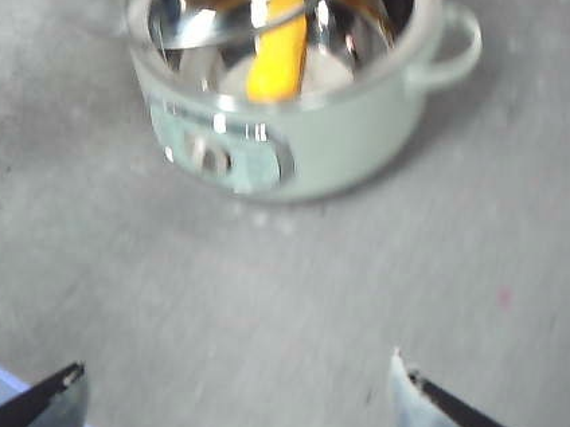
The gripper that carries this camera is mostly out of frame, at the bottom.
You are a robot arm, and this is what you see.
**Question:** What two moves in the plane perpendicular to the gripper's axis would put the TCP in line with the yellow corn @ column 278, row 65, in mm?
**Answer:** Right 25 mm, then up 43 mm

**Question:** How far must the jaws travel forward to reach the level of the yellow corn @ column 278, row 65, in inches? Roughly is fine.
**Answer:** 16 in

